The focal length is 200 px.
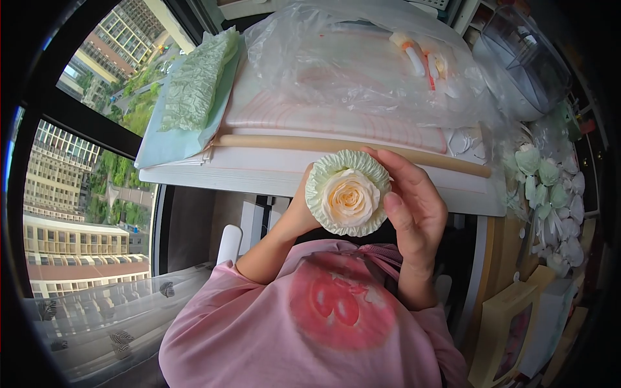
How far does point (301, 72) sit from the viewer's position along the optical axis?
0.321m

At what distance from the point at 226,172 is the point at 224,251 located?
0.747 ft

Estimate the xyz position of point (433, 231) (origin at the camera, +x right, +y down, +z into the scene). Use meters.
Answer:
(0.113, 0.032, 0.157)

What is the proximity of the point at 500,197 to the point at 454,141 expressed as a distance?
0.437ft

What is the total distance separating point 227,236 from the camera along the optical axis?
0.438 meters

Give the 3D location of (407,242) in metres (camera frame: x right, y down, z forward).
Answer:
(0.084, 0.040, 0.155)

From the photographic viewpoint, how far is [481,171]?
24.6 centimetres

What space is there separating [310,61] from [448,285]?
59.4 centimetres

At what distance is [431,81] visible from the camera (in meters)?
0.300

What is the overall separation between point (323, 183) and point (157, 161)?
14.91 inches

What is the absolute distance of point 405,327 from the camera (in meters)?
0.196

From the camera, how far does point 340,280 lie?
0.273 metres

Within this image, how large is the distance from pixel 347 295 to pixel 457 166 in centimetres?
26.1

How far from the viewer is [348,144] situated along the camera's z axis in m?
0.283

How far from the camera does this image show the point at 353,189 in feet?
0.508

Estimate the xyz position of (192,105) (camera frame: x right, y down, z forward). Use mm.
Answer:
(-224, -171, 299)

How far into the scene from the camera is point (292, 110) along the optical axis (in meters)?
0.305

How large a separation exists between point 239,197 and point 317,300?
1010mm
